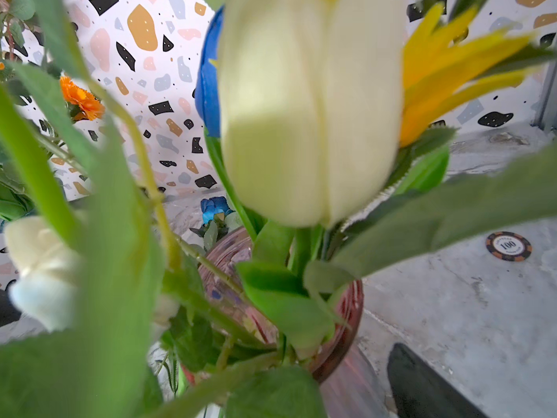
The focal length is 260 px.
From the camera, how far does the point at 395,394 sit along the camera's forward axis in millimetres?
95

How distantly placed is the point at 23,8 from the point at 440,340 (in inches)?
27.81

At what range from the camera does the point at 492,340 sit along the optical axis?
275mm

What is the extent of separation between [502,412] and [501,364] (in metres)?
0.038

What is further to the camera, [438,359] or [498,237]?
[498,237]

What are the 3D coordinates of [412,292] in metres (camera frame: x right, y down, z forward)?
(0.158, 0.092, 0.330)

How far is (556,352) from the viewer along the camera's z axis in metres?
0.257

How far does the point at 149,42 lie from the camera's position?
1.539 feet

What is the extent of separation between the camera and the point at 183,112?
55.2 cm

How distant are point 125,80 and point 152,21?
0.430 feet

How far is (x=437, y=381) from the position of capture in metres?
0.078

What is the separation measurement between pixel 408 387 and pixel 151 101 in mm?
615

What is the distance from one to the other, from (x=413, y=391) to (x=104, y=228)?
0.314ft

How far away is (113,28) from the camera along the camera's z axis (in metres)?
0.458

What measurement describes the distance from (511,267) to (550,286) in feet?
0.105

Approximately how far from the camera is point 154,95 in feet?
1.751

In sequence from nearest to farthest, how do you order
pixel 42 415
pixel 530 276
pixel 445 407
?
pixel 42 415
pixel 445 407
pixel 530 276

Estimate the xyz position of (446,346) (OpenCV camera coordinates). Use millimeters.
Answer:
(169, 130, 282)

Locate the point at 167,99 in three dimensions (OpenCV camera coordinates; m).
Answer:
(-0.235, -0.215, 0.536)

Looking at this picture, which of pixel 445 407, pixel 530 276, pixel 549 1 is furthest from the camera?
pixel 549 1

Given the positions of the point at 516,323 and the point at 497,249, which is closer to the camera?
the point at 516,323

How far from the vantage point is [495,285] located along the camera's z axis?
0.308 metres

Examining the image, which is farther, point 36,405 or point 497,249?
point 497,249
